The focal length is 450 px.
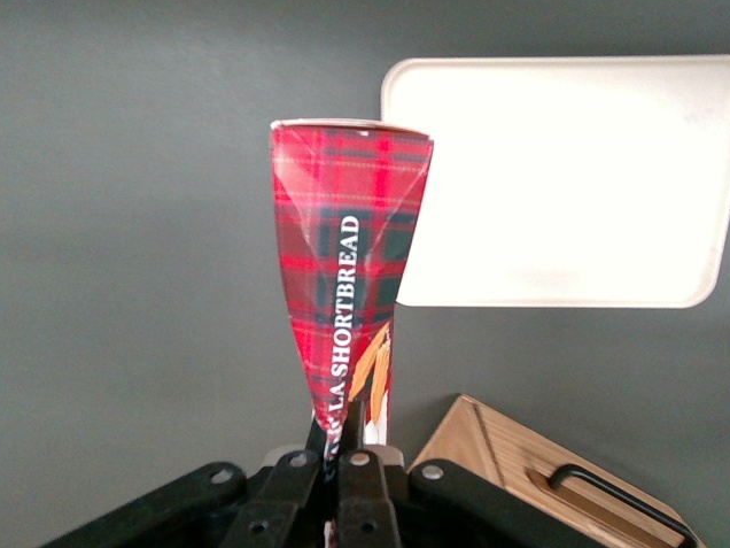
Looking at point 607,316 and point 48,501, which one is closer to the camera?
point 607,316

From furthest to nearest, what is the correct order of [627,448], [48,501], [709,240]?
[48,501] → [627,448] → [709,240]

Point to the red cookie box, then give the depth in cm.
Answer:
[343, 262], 11.4 cm

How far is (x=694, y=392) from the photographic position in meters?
0.535

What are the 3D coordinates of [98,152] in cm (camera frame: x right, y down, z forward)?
(-30.0, -13.7, 50.2)

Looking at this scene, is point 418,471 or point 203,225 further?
point 203,225

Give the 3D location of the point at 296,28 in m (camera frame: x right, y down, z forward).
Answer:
(-0.070, -0.254, 0.461)

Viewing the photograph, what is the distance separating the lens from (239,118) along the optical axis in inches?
19.13

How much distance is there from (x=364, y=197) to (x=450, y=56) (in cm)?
41.4

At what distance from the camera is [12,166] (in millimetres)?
511

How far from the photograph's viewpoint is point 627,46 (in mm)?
449

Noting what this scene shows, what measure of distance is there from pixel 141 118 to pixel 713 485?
32.53 inches

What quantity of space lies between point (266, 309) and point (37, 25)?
1.257 feet

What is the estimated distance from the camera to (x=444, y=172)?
0.486m

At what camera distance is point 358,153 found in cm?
10.8

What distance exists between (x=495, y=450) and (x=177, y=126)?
1.589 ft

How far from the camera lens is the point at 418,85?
1.528 feet

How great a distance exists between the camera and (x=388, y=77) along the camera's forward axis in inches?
18.32
